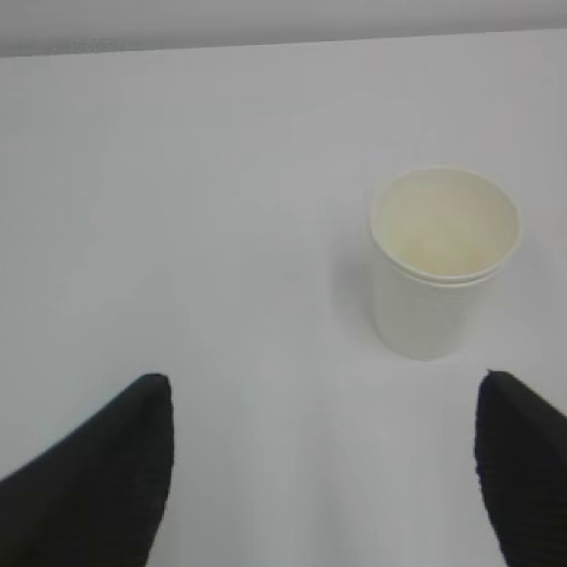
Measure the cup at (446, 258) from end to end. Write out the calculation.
Actual span ≈ 9.9 cm
Edge pixels: (443, 167), (451, 351)
Span in pixels = √((451 - 443)² + (351 - 167)²) = 184 px
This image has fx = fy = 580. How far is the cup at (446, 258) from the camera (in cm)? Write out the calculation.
Depth = focal length × actual span / span in pixels = 580 × 9.9 / 184 = 31.2 cm
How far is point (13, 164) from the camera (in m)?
0.434
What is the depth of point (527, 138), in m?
0.447
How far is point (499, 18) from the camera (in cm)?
54.8
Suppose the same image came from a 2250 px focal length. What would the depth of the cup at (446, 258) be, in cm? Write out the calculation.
Depth = focal length × actual span / span in pixels = 2250 × 9.9 / 184 = 121.1 cm
